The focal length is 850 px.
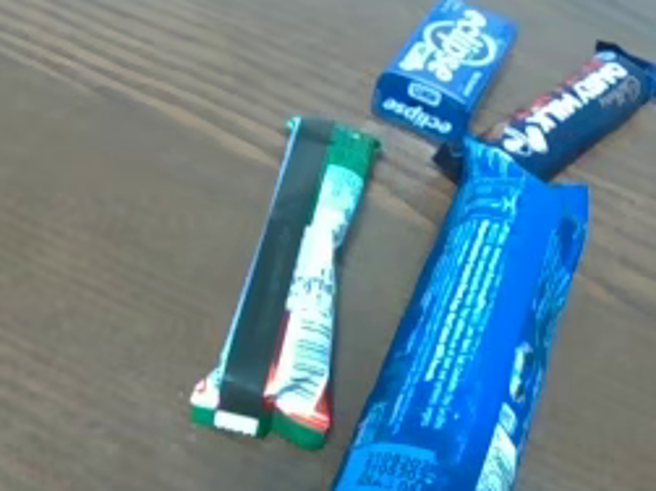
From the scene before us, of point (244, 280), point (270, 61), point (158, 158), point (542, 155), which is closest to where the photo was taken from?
point (244, 280)

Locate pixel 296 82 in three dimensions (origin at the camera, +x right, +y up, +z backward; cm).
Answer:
(-1.3, 6.7, -36.2)

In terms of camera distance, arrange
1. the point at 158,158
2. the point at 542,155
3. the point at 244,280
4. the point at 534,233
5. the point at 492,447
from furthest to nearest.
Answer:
1. the point at 542,155
2. the point at 158,158
3. the point at 244,280
4. the point at 534,233
5. the point at 492,447

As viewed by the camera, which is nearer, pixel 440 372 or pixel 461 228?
pixel 440 372

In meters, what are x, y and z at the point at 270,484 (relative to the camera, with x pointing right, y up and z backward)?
(-0.016, -0.067, -0.231)

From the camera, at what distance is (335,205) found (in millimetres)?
282

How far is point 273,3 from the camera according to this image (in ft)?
1.312

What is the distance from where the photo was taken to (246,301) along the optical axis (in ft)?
0.834

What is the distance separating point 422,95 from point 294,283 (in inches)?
4.82

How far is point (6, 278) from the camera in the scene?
0.858 ft

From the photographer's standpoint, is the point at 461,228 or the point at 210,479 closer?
the point at 210,479

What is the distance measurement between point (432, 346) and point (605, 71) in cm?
21.3

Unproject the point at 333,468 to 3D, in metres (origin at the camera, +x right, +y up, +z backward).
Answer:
(0.001, -0.064, -0.238)

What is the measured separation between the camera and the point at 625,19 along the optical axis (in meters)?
0.463

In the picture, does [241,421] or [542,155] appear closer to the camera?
[241,421]

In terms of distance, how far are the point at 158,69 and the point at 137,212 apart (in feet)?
0.269

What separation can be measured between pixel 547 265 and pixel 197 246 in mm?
114

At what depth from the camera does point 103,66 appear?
0.343 meters

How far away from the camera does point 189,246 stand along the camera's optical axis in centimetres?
28.6

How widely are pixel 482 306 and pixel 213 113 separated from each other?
5.95 inches

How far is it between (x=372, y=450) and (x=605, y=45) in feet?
0.912

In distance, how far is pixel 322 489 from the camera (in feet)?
0.763

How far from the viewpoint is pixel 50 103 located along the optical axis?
12.67 inches
